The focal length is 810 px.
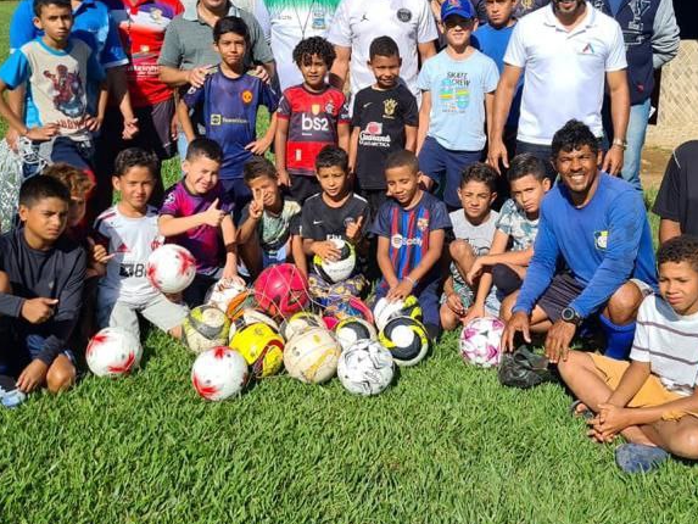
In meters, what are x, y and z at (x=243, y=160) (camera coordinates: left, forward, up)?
(0.78, 6.03, 0.76)

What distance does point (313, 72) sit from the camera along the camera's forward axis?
5861 mm

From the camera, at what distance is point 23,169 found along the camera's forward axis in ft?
17.8

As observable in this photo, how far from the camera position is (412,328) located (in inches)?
194

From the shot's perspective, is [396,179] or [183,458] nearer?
[183,458]

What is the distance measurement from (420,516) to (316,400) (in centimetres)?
113

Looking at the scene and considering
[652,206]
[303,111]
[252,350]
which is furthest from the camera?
[652,206]

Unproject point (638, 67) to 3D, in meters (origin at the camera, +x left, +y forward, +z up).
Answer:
(-2.18, 5.89, 1.46)

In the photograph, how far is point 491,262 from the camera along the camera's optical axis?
17.4ft

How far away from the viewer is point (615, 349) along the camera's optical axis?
4.70 metres

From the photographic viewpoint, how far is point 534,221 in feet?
17.5

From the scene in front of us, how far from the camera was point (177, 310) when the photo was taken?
17.4 feet

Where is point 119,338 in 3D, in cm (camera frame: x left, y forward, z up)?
(129, 474, -42)

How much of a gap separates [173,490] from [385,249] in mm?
2366

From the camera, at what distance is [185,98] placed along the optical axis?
6.11m

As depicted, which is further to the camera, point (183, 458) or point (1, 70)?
point (1, 70)

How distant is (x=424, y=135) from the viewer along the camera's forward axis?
235 inches

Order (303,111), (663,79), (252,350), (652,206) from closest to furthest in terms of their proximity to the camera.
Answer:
1. (252,350)
2. (303,111)
3. (652,206)
4. (663,79)

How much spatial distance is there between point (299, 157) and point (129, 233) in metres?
1.40

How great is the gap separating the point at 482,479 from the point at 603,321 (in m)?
1.47

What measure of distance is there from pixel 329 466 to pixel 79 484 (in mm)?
1085

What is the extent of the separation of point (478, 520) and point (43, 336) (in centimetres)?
261
